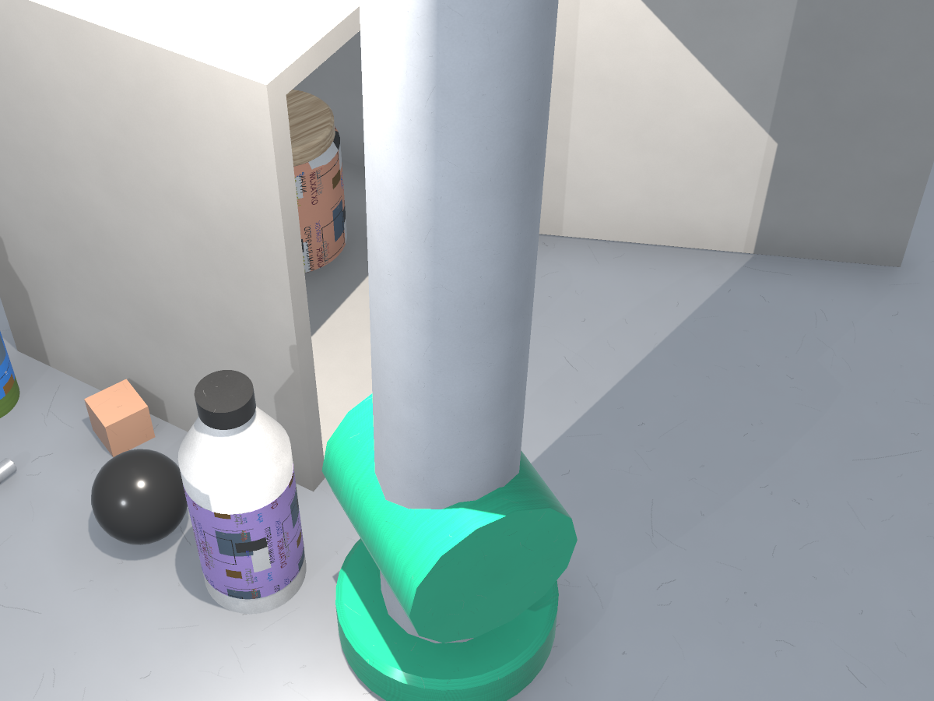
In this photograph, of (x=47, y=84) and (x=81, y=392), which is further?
(x=81, y=392)

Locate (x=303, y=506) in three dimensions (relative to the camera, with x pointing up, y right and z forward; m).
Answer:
(-0.097, -0.101, 0.840)

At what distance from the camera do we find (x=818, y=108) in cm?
90.9

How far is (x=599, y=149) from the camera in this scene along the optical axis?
37.65 inches

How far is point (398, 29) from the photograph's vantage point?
47.3 cm

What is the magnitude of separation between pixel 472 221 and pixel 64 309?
1.397 feet

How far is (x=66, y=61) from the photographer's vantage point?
27.53 inches

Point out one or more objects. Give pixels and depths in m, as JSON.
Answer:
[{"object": "cube", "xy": [120, 417], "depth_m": 0.851}, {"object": "bottle", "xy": [242, 498], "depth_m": 0.710}]

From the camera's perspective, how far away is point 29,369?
0.920 meters

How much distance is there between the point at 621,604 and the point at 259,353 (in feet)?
0.838

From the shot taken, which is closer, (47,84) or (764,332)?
(47,84)

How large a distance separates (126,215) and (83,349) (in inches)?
6.13

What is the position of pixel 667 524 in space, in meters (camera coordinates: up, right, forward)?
(-0.107, 0.123, 0.833)

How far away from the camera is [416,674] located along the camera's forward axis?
0.719m

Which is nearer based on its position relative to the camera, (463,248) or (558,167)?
(463,248)

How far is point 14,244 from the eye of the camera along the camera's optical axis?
0.844 metres

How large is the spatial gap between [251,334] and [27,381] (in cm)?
22.4

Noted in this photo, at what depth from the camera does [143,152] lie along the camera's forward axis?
71.5 centimetres
